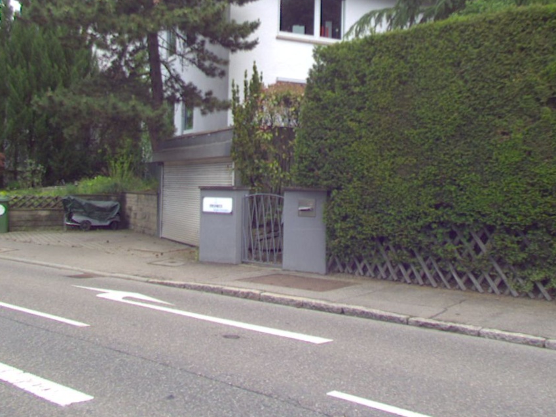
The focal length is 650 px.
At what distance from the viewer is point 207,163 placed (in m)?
14.3

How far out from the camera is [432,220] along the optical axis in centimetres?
893

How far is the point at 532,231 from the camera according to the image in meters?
8.13

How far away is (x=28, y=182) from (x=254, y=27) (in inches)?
379

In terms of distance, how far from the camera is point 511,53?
822 centimetres

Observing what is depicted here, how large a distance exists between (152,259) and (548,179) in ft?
25.9

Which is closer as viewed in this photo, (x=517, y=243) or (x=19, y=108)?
(x=517, y=243)

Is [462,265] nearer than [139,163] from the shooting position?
Yes

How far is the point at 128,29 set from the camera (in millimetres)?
13685

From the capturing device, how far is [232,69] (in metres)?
18.3

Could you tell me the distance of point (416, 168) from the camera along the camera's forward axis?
29.7 ft

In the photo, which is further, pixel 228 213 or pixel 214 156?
pixel 214 156

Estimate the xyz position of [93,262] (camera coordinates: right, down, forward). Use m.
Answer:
(-3.58, 1.01, 12.76)

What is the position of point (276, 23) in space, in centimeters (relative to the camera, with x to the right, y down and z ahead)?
(-4, -528, 1888)

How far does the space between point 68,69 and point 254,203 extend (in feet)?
55.5

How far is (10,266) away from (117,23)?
210 inches

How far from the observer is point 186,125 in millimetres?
21975

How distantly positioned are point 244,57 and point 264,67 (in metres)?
0.68

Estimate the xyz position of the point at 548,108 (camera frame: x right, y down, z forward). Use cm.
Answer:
(323, -116, 779)

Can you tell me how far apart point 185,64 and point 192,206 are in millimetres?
7710

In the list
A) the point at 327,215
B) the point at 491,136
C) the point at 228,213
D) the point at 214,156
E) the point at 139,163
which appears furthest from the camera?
the point at 139,163

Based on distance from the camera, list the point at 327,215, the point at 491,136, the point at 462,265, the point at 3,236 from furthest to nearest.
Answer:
the point at 3,236 > the point at 327,215 > the point at 462,265 > the point at 491,136

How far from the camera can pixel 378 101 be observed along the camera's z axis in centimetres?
936
